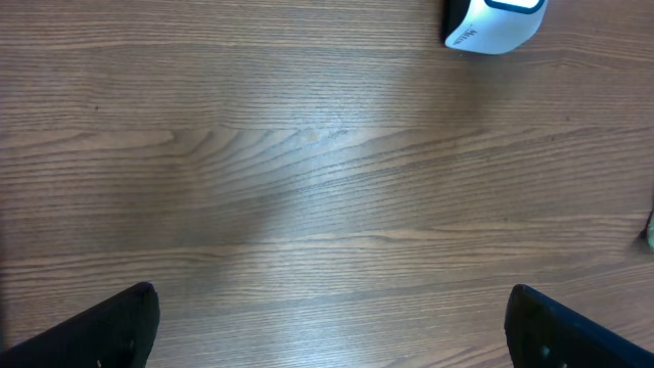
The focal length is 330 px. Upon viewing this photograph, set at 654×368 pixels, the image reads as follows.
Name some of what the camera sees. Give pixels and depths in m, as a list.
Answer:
- white scanner (494, 21): 0.344 m

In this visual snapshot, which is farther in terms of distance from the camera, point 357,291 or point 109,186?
point 357,291

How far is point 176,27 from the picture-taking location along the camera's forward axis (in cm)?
33.4

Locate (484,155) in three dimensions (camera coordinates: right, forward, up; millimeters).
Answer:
(198, 420, 37)

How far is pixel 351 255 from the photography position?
0.389 meters

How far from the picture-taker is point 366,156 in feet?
1.267

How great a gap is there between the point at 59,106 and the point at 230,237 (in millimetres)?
206

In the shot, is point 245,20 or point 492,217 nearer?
point 245,20

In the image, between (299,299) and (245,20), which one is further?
(299,299)

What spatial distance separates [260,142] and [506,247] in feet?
1.124

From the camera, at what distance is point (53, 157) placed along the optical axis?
317mm

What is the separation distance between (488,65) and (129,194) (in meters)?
0.442

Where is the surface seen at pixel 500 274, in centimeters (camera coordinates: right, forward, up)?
(22.7, 43.6, -11.9)

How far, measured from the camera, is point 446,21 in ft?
1.307

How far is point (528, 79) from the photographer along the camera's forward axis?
42.8cm

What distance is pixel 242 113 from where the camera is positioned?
0.353 metres

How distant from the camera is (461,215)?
0.418m

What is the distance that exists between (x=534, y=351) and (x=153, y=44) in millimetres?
383
